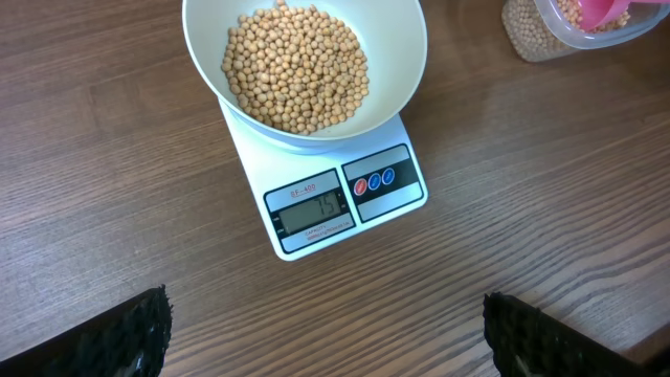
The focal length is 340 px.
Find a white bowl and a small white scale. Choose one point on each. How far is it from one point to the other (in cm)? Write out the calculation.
White bowl: pixel (387, 22), depth ≈ 27.7 cm
Small white scale: pixel (329, 194), depth ≈ 30.0 cm
Gap across the image ≈ 14.9 cm
Depth gap = 30.0 − 27.7 = 2.3 cm
Straight-line distance = √(gap across the image² + depth gap²) = √(14.9² + 2.3²) = 15.1 cm
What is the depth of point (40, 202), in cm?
26.8
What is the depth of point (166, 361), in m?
0.268
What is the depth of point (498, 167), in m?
0.361
